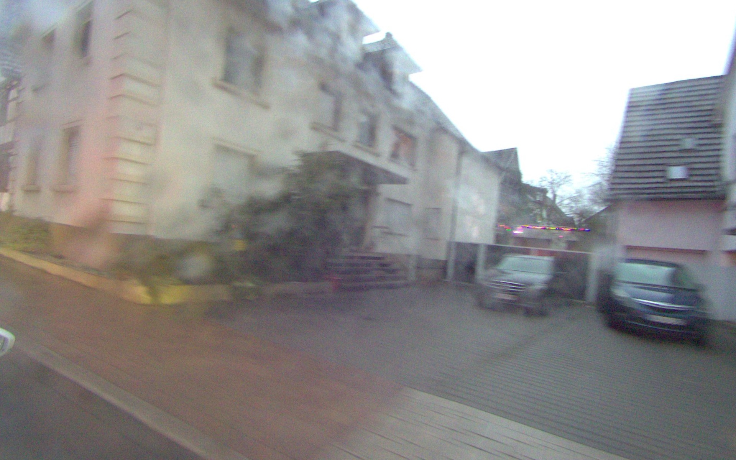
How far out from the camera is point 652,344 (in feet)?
24.2

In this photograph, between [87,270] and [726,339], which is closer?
[87,270]

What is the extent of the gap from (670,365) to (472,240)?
39.6 ft

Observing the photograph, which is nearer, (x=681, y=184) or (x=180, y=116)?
(x=180, y=116)

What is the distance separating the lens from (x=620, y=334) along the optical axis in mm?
7990

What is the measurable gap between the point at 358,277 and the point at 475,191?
9582 millimetres

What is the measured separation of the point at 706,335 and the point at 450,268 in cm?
910

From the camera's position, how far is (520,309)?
9909 mm

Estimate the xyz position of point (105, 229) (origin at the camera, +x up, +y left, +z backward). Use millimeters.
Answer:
(198, 4979, -7147)

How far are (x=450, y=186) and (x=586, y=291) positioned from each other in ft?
20.9

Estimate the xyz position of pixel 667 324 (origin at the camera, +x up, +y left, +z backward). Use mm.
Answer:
(-1609, -5910, -7519)

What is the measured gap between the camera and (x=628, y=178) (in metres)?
14.2

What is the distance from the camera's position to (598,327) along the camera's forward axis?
8.54m

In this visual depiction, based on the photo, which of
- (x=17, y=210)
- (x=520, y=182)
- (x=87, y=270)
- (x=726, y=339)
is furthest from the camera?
(x=520, y=182)

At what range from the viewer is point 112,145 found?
7.19 m

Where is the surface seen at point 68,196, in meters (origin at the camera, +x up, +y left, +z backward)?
(0.94, 6.67, -8.39)

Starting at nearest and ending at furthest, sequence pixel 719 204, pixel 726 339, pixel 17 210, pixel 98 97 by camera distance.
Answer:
pixel 98 97 → pixel 726 339 → pixel 17 210 → pixel 719 204

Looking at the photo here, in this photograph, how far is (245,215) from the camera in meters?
7.93

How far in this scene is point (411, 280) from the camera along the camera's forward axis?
41.5 ft

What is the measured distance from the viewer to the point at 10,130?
12541 millimetres

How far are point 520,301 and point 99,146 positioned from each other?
973 cm

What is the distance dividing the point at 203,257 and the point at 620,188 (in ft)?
47.4

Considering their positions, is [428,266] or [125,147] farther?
[428,266]
